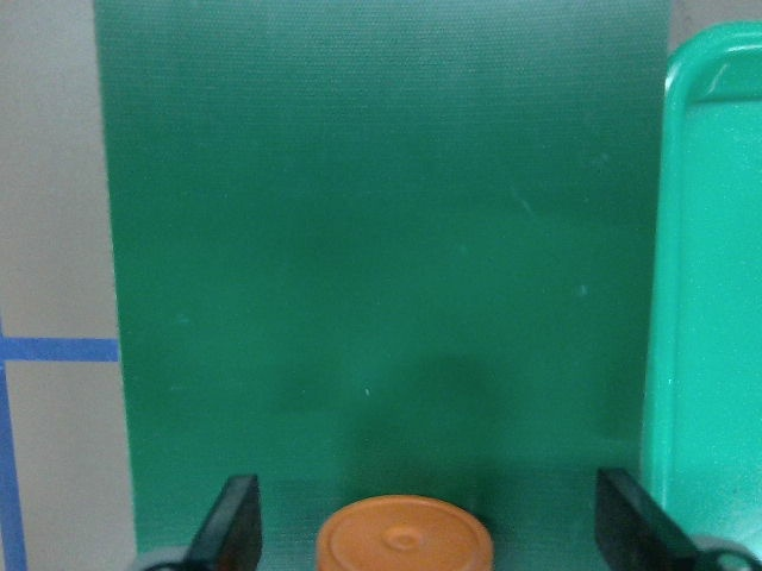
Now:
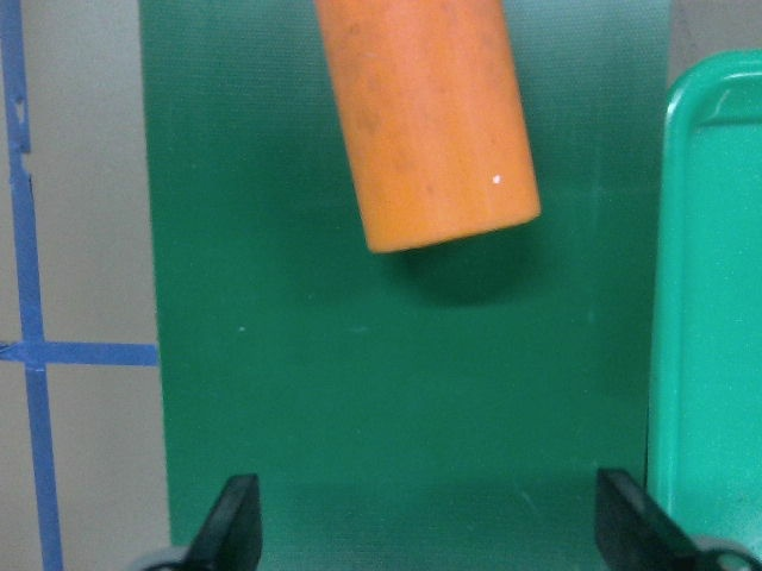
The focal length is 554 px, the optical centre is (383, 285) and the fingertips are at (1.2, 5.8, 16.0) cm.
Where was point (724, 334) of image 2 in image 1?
[722, 320]
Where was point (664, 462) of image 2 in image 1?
[658, 451]
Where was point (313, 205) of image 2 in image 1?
[286, 196]
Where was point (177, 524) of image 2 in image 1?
[145, 526]
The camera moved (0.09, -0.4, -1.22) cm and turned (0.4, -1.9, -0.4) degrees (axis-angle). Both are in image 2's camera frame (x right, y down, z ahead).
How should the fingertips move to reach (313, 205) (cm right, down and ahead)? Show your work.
In image 1: (286, 196)
Lens distortion: small
Without the rotation = (286, 196) rotated by (-0.4, 1.9, 0.4) degrees = (306, 200)
Parallax in x = 306 - 313 = -7 px, too small to triangulate
Depth ≈ 16.9 cm
Right of the camera = (x - centre x) × depth / focal length = (313 - 383) × 16.9 / 554 = -2.1 cm
Down from the camera = (y - centre y) × depth / focal length = (205 - 285) × 16.9 / 554 = -2.4 cm
From the fingertips = (right, down, depth) - fingertips = (-2.1, -2.4, 16.9) - (1.2, 5.8, 16.0) = (-3.3, -8.2, 0.9) cm
Between the fingers? no
